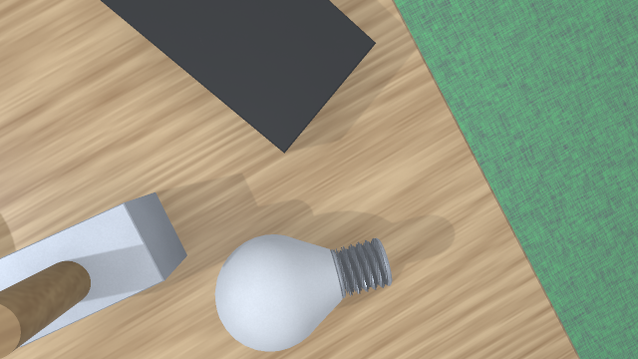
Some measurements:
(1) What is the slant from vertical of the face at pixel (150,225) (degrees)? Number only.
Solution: 0
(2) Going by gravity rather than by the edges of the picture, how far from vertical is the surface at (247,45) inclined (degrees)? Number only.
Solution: 90
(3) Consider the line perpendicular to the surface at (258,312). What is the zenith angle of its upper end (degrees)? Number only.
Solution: 11
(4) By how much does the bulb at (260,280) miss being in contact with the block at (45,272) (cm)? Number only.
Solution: 2.2
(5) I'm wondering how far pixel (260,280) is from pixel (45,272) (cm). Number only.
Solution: 8.6
